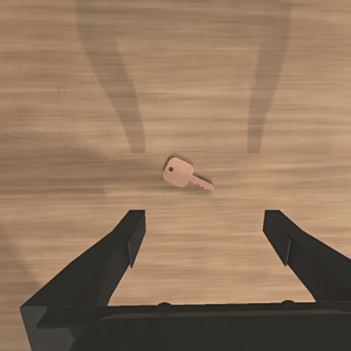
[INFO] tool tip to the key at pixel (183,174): 4.7 centimeters
